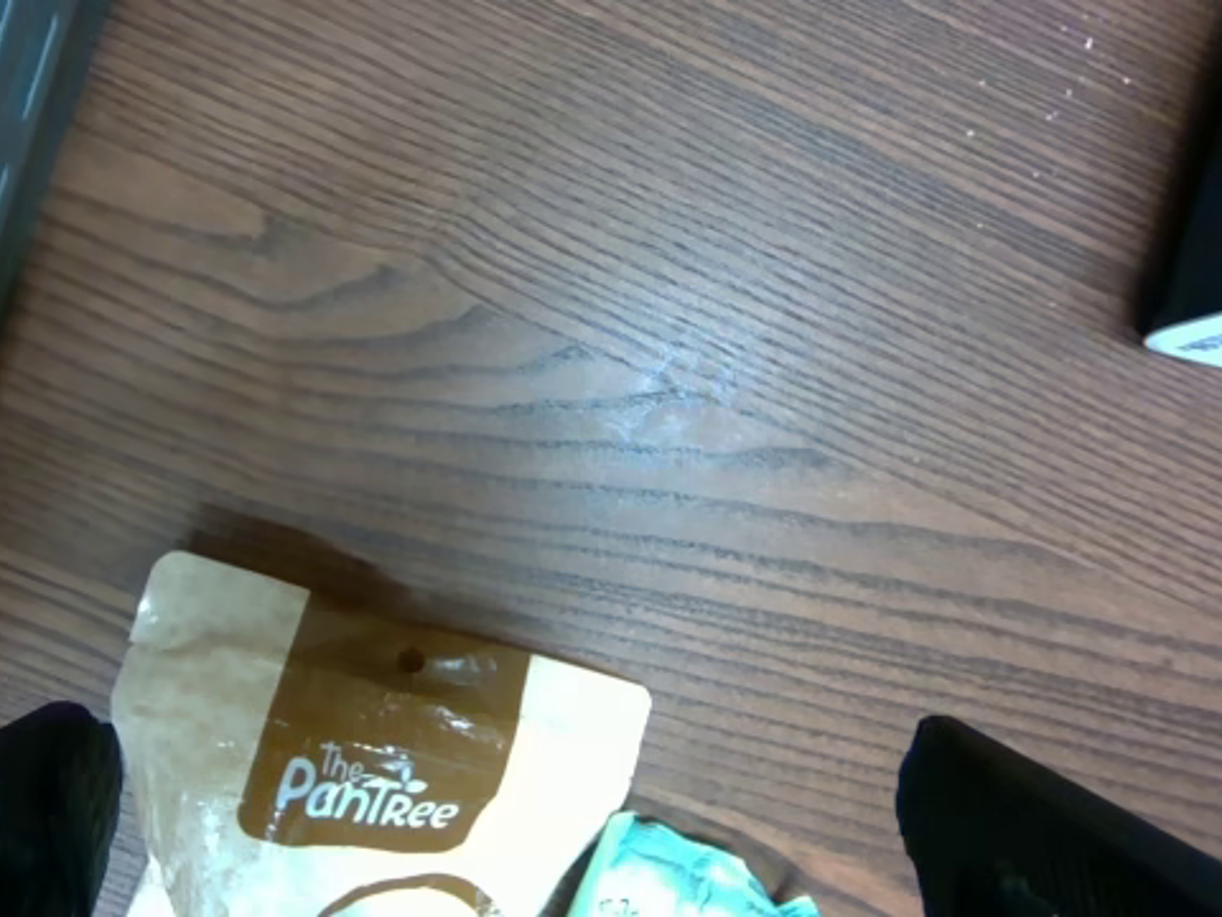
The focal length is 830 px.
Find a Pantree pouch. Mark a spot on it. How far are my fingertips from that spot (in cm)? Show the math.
Where the fingertips would meet: at (492, 752), depth ≈ 9.5 cm
Pantree pouch: at (380, 762), depth ≈ 22.8 cm
Ahead = object depth - fingertip depth = 22.8 - 9.5 = 13.3 cm
Right of the fingertips ≈ -3.2 cm
Down from the fingertips ≈ 5.0 cm
Distance = √(ahead² + right² + down²) = √(13.3² + (-3.2)² + 5.0²) = 14.6 cm
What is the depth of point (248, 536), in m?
0.252
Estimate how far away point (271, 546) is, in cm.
25.2
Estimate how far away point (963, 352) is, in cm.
26.0
